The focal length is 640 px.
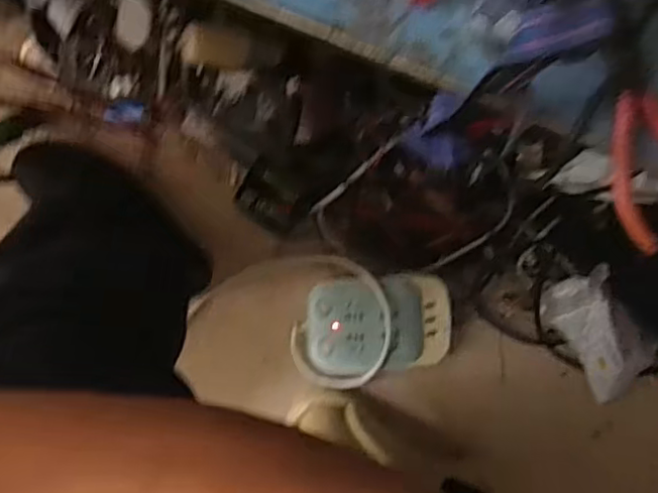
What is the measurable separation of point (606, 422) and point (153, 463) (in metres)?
0.779

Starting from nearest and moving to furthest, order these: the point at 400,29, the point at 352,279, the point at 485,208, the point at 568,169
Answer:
the point at 400,29 → the point at 568,169 → the point at 485,208 → the point at 352,279

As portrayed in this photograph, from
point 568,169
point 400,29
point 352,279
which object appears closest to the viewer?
point 400,29

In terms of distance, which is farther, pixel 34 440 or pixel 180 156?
pixel 180 156

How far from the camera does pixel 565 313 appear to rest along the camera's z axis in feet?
2.628

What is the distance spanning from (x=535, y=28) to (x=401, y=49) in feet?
0.308

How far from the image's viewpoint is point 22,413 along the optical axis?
28.5cm

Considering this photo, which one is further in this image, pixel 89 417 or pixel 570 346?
pixel 570 346

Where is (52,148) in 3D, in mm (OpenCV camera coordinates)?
(-318, -117, 786)

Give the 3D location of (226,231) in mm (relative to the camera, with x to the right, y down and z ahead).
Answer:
(-125, -21, 831)

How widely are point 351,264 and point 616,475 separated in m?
0.492

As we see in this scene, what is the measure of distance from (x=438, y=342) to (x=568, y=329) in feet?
0.577

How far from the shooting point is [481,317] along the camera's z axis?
33.35 inches

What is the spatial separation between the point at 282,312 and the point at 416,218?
21.5cm

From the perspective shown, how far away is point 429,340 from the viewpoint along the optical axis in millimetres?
825

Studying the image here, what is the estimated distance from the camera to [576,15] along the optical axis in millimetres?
260

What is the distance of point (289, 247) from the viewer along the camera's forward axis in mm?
823

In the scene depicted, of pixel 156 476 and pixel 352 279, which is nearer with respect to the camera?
pixel 156 476

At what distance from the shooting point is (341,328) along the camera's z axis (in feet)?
2.658

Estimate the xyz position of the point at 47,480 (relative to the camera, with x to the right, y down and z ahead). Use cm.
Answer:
(-10.9, 9.2, 27.8)

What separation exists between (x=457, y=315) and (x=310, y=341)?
0.192m

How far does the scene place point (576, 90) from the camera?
1.135ft

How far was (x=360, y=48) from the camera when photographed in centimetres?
35.0
